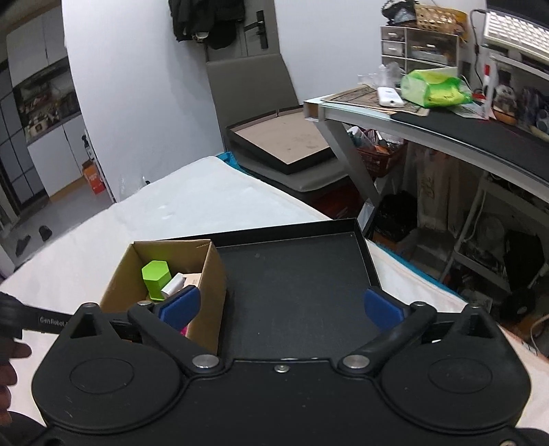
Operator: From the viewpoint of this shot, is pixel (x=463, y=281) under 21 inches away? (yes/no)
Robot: No.
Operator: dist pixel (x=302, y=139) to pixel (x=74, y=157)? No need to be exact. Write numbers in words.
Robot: Ninety-seven inches.
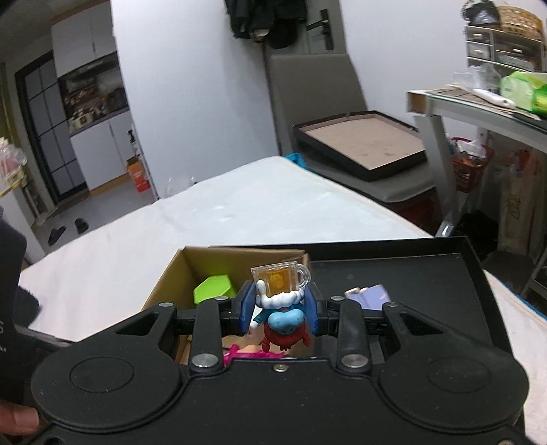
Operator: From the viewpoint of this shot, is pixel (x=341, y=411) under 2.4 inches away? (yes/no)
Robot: Yes.
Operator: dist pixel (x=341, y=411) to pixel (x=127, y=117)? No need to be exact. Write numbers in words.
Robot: One hundred eight inches.
